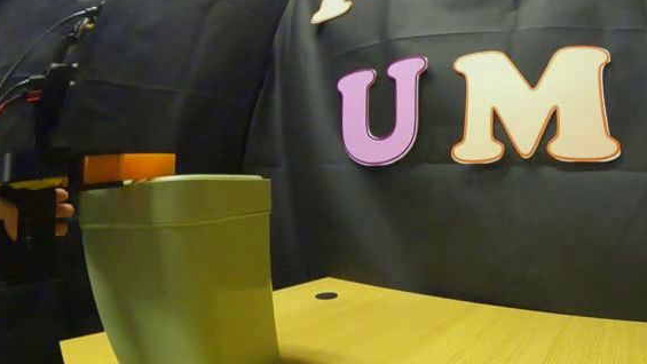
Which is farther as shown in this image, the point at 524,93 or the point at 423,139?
the point at 423,139

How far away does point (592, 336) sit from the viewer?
1.405 feet

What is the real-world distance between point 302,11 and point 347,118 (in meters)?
0.559

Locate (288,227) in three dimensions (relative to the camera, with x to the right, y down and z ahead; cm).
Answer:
(-10.9, 15.4, 118.3)

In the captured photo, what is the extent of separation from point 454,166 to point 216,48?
87.8 cm

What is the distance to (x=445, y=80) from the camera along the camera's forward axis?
80.4 centimetres

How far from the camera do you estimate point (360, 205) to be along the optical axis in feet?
3.188

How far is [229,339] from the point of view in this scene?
357 millimetres

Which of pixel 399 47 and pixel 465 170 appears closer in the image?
pixel 465 170

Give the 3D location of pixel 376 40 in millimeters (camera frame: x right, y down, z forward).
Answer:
(108, -452, 975)

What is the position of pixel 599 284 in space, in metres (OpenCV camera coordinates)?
(0.503, 0.196, 0.527)

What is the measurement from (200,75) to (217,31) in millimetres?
183

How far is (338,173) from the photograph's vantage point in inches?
40.70

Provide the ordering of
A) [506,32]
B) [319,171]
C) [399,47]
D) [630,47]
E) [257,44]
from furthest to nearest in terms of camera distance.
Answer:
[257,44] > [319,171] > [399,47] > [506,32] > [630,47]

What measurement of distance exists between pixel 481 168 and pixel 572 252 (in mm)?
271

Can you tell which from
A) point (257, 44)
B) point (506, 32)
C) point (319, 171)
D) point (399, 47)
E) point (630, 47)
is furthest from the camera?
point (257, 44)

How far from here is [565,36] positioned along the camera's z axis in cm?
61.3

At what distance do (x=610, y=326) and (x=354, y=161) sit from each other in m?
0.743

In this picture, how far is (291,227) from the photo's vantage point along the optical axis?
1.179m

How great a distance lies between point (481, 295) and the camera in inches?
27.90

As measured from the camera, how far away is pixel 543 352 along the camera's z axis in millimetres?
408

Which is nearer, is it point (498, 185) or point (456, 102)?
point (498, 185)

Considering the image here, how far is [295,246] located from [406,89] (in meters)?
0.622
